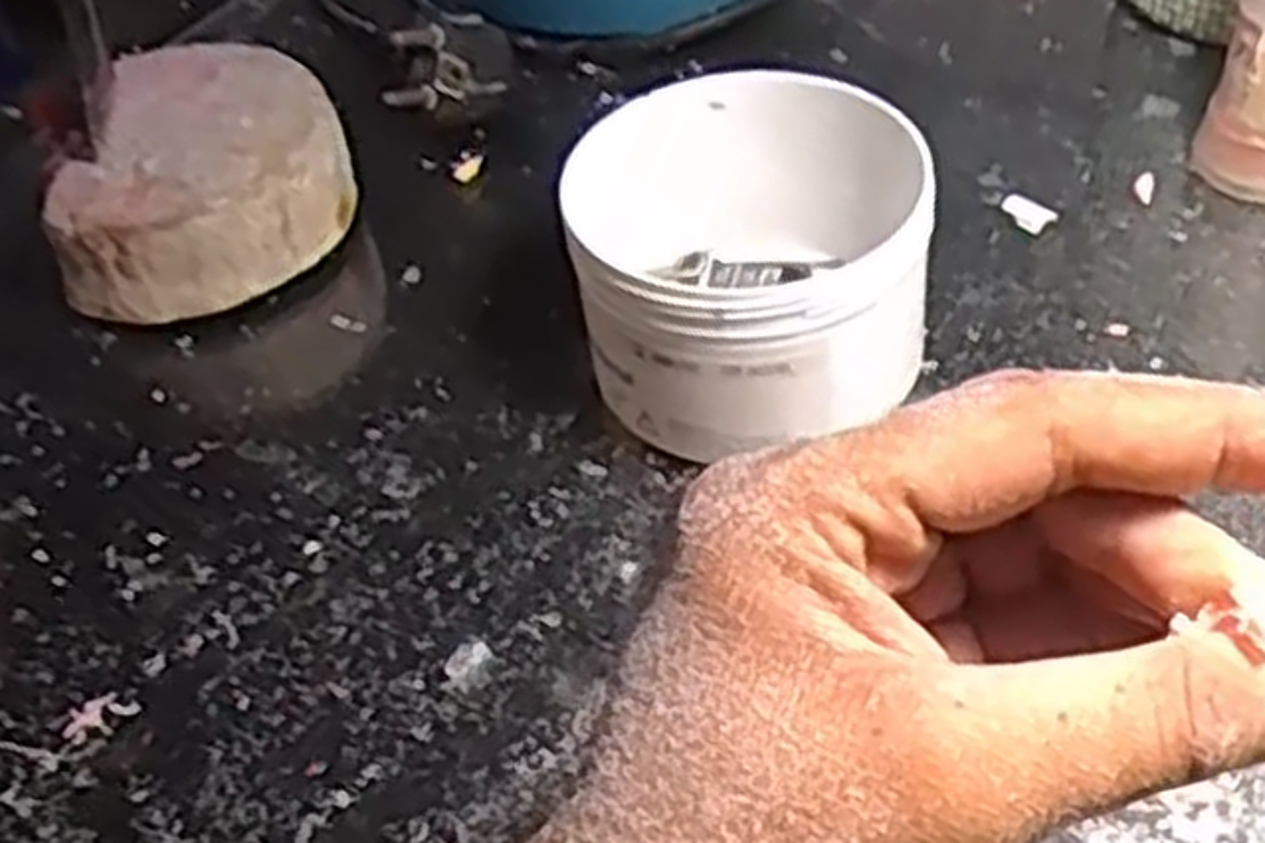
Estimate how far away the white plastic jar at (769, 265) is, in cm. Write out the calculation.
Edges: (746, 70), (746, 453)
Real span ≈ 10.1 cm
Span in pixels = 453 - 70 = 383 px
Focal length ≈ 1480 px
Distance = focal length * real span / span in pixels = 1480 * 10.1 / 383 = 39.0 cm
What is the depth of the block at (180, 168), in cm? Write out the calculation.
Edges: (46, 187), (359, 187)
Real span ≈ 9.5 cm
Span in pixels = 359 - 46 = 313 px
Distance = focal length * real span / span in pixels = 1480 * 9.5 / 313 = 44.9 cm
